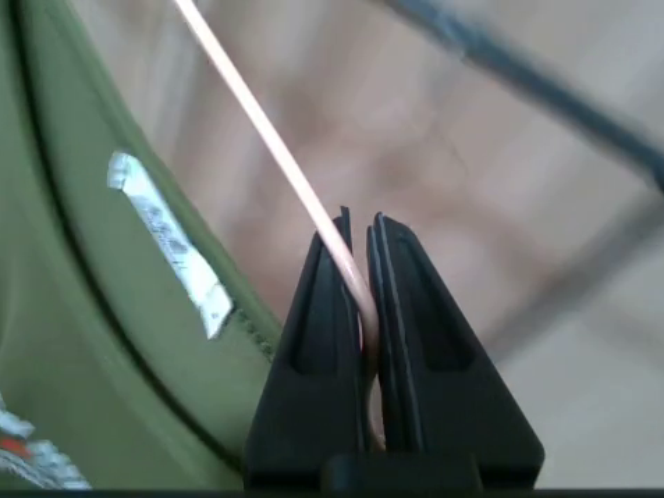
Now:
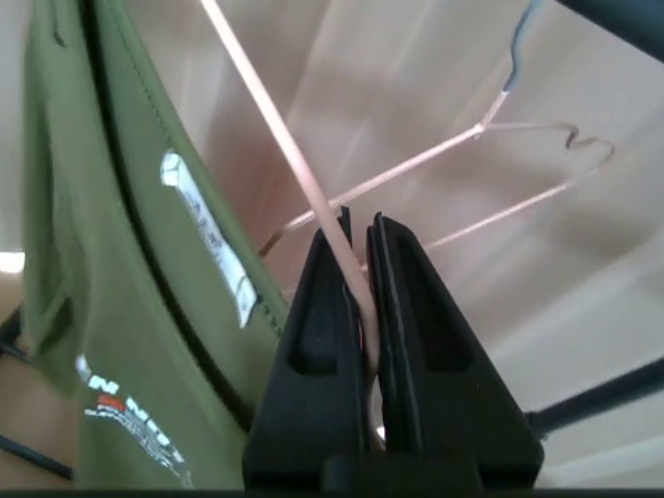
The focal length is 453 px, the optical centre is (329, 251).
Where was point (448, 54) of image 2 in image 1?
[426, 117]
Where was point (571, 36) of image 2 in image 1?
[508, 110]
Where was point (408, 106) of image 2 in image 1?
[397, 153]
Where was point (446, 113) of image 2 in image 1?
[424, 160]
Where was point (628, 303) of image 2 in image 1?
[573, 342]
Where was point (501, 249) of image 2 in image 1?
[466, 281]
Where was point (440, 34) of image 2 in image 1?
[421, 102]
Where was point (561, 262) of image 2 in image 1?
[515, 296]
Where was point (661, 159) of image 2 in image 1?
[580, 208]
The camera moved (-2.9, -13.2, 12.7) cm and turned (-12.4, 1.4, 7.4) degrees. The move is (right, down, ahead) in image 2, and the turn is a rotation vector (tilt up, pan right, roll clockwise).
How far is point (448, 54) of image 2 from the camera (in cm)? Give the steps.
Same point in image 1: (426, 117)
Lens distortion: small
Without the rotation = (426, 117) rotated by (12.4, -1.4, -7.4) degrees = (397, -10)
Parallax in y = -10 − 54 = -64 px
Pixels from centre = -10 − 251 = -261 px
Depth = (focal length × move down − pixels from centre × move ahead) ÷ parallax = (453 × (-13.2) − (-261) × 12.7) ÷ (-64) = (-5979.6 − (-3314.7)) ÷ (-64) = -2664.9 ÷ (-64) = 41.6 cm
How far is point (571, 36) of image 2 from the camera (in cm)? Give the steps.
Same point in image 1: (508, 110)
Lens distortion: small
Without the rotation = (508, 110) rotated by (12.4, -1.4, -7.4) degrees = (485, -29)
Parallax in x = 485 − 571 = -86 px
Pixels from centre = 485 − 329 = 156 px
Depth = (focal length × move right − pixels from centre × move ahead) ÷ parallax = (453 × (-2.9) − 156 × 12.7) ÷ (-86) = (-1313.7 − 1981.2) ÷ (-86) = -3294.9 ÷ (-86) = 38.3 cm
